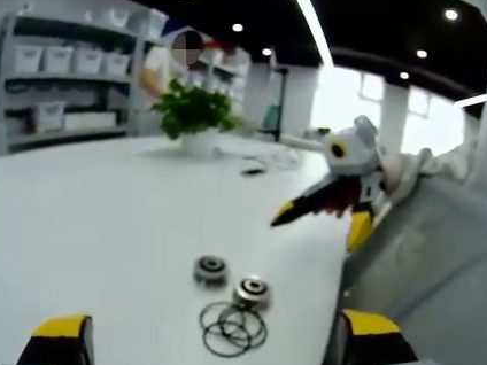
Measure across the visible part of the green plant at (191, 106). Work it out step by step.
Physical size ≈ 27.5 cm
Edge pixels: (159, 112), (230, 101)
Size in pixels = √((230 - 159)² + (112 - 101)²) = 72 px
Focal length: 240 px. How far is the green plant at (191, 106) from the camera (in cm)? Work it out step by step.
Depth = focal length × physical size / size in pixels = 240 × 27.5 / 72 = 91.7 cm
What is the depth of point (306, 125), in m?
4.52
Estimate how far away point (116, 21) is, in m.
1.85
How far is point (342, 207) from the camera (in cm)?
34.5
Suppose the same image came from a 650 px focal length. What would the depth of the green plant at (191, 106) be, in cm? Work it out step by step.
Depth = focal length × physical size / size in pixels = 650 × 27.5 / 72 = 248.3 cm
